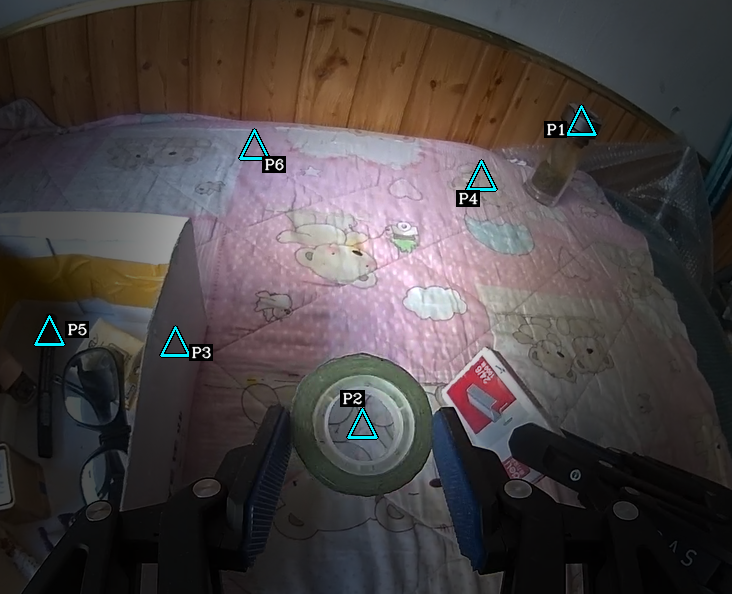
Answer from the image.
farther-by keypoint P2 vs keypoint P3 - 8.0 centimeters
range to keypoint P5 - 25.0 centimeters
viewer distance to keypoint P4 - 59.4 centimeters
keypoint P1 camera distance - 47.7 centimeters
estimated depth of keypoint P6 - 50.8 centimeters
